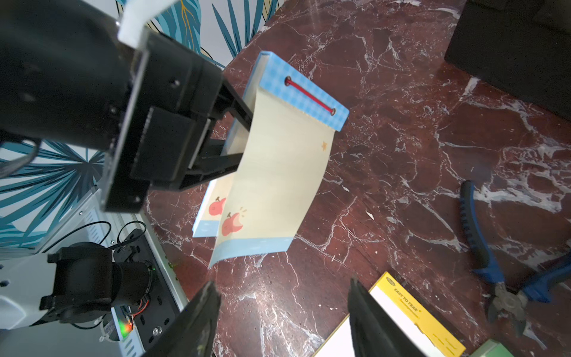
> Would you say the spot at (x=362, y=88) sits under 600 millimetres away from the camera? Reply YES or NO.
YES
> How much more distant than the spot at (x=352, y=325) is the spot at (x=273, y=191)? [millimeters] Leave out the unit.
95
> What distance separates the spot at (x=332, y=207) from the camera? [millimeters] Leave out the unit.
314
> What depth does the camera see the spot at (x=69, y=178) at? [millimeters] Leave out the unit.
476
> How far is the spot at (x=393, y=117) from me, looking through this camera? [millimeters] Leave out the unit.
331
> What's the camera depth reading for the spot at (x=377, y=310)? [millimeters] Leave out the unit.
73
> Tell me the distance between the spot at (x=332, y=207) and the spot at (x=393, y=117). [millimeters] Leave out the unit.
172
